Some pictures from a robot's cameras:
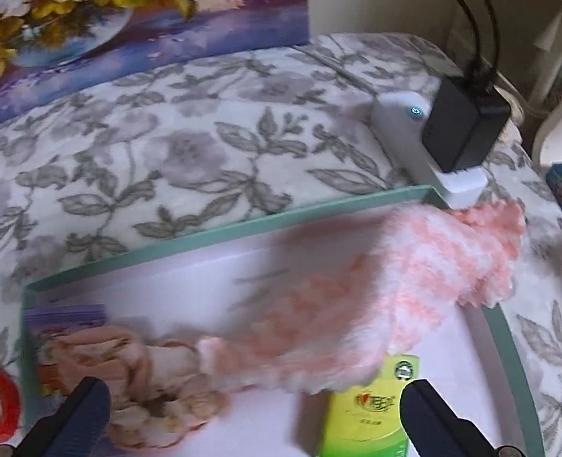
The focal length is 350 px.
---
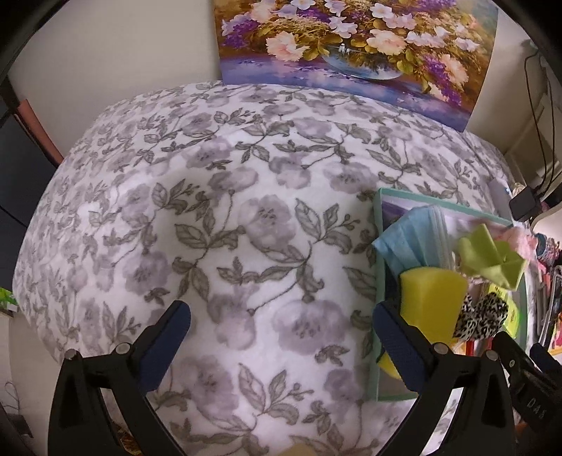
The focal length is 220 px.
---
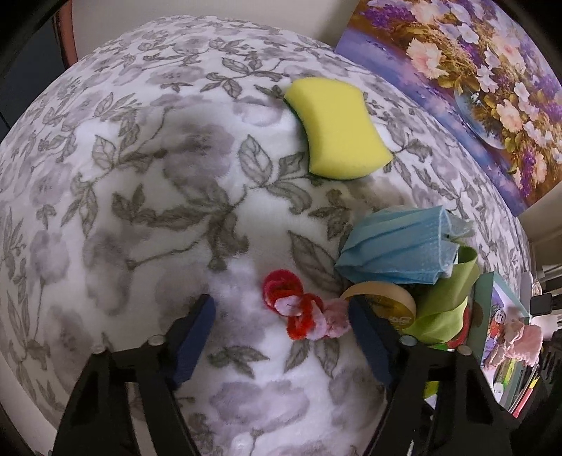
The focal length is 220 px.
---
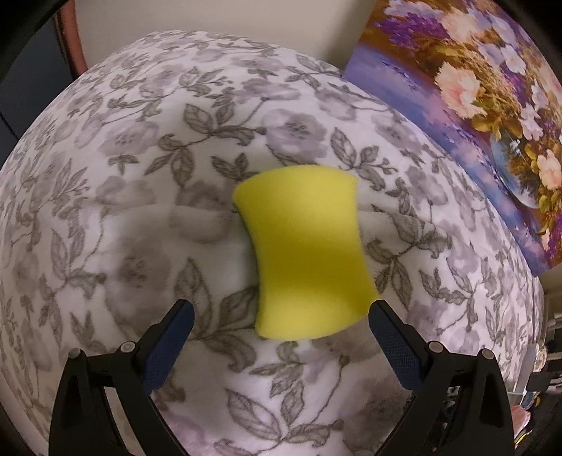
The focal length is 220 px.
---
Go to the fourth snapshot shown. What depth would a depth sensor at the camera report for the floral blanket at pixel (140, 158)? about 156 mm
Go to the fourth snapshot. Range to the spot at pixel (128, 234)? about 135 mm
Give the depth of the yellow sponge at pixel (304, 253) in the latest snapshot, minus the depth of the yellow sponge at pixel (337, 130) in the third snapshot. -36 mm
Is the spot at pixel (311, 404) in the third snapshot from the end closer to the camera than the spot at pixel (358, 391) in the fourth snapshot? no
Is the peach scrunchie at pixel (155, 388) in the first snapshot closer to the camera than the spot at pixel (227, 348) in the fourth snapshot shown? no
